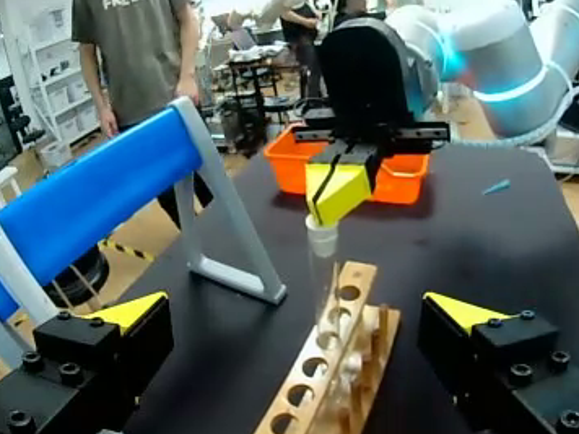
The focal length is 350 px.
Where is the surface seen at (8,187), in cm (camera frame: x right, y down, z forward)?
(-352.6, -22.8, 328.0)

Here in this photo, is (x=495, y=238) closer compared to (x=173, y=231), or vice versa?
(x=495, y=238)

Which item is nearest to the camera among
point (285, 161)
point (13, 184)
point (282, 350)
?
point (282, 350)

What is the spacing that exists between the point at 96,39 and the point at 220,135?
1770 millimetres

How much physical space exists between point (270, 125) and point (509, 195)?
2.71 metres

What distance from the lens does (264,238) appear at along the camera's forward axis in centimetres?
57.3

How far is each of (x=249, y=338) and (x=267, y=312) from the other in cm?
4.6

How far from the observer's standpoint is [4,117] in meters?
3.82

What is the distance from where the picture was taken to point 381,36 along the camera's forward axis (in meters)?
0.22

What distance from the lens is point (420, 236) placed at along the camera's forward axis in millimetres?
511

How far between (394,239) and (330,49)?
34.3 cm

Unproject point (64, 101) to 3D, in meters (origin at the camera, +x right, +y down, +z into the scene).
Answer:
(-2.893, -1.374, 3.542)

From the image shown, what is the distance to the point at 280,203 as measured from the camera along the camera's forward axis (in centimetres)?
65.0

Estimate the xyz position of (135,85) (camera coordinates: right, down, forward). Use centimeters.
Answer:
(-51.4, -42.3, 100.4)

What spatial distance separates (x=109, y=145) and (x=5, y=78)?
18.938 ft

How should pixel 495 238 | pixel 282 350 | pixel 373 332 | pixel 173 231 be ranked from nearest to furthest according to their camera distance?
pixel 373 332 < pixel 282 350 < pixel 495 238 < pixel 173 231

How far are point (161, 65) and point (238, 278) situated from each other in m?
0.87

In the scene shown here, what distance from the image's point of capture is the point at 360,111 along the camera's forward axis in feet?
0.86

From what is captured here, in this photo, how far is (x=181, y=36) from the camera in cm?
102.8

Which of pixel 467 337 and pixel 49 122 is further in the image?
pixel 49 122

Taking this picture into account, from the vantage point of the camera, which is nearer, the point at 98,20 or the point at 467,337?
the point at 467,337

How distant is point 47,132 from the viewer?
365.4 centimetres

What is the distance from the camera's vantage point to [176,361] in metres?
0.39
